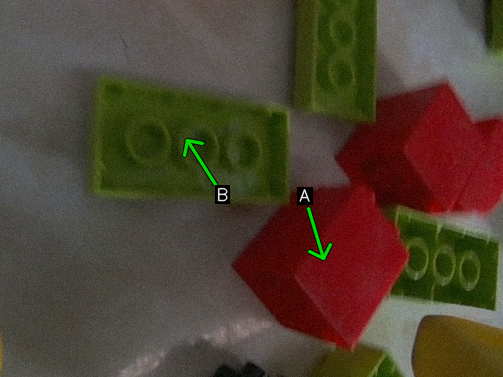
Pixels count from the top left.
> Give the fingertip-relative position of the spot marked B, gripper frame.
left: 0.6 cm / up: 1.9 cm / forward: 5.8 cm
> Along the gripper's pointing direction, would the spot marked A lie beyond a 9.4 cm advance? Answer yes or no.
no
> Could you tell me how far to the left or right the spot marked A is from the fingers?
right: 3.3 cm
